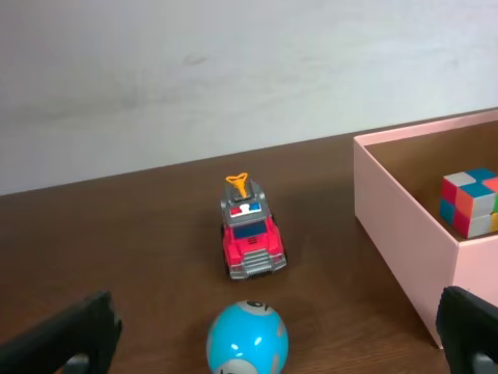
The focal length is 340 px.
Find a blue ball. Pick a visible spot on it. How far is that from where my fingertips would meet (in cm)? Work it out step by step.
Where the fingertips would meet: at (277, 307), depth ≈ 9.5 cm
Blue ball: at (246, 342), depth ≈ 22.5 cm
Ahead = object depth - fingertip depth = 22.5 - 9.5 = 13.0 cm
Right of the fingertips ≈ -2.2 cm
Down from the fingertips ≈ 6.9 cm
Distance = sqrt(ahead^2 + right^2 + down^2) = sqrt(13.0^2 + (-2.2)^2 + 6.9^2) = 14.9 cm
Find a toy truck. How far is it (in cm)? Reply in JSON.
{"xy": [255, 256], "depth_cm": 32.7}
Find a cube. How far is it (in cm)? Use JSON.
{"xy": [479, 195], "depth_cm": 32.9}
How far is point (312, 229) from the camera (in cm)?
40.8
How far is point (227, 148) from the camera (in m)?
0.628
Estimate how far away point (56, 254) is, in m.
0.431
